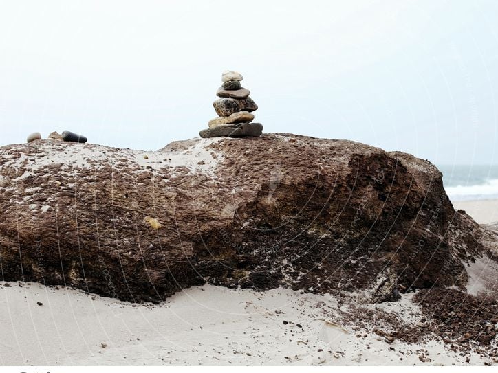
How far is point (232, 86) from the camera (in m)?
10.461
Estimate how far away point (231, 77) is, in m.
10.461
